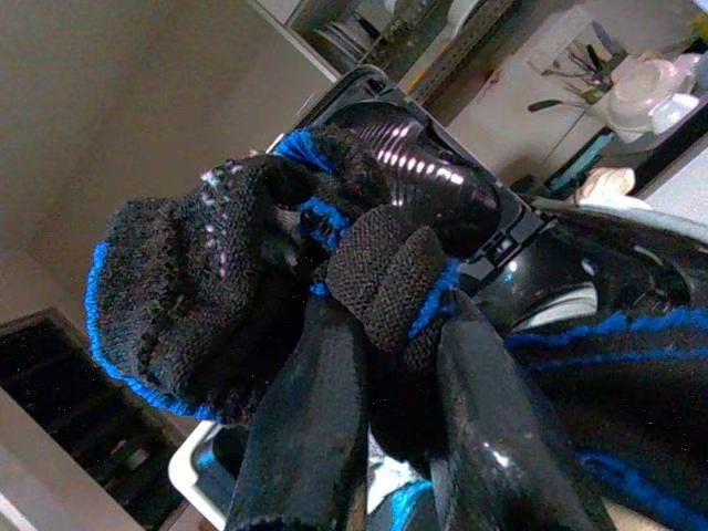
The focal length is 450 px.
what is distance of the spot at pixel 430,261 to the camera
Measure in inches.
3.2 in
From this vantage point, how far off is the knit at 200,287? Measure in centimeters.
8.2 cm
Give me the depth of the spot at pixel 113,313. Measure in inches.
3.3 in
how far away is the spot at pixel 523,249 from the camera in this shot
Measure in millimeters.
655 mm
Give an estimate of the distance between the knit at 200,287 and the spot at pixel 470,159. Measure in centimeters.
68.9 cm
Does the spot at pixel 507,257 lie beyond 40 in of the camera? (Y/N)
N
